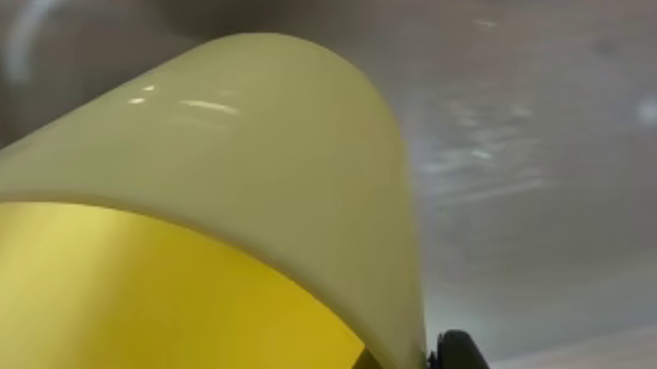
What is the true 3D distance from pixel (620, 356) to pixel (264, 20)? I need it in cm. approx. 16.8 cm
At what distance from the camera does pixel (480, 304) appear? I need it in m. approx. 0.242 m
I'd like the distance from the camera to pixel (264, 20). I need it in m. approx. 0.218 m
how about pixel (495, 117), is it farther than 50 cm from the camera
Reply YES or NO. NO
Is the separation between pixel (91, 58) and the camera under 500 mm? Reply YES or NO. YES
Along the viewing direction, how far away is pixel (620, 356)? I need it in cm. approx. 24.9 cm
